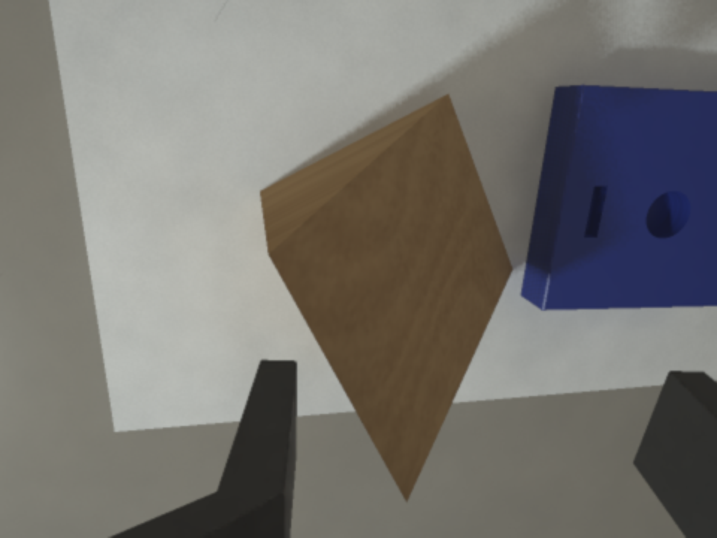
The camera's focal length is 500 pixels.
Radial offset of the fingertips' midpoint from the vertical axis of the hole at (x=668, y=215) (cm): 11.2
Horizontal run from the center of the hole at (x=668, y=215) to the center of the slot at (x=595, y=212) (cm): 2.9
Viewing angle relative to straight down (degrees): 22
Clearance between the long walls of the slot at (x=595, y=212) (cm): 0.5
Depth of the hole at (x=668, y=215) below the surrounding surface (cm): 0.9
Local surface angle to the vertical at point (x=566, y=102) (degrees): 0
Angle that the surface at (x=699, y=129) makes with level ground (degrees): 0
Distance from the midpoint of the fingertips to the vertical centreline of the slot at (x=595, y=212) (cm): 8.3
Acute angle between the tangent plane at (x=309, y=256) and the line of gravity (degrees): 43
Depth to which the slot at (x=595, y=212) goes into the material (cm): 0.5
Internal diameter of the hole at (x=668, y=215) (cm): 1.8
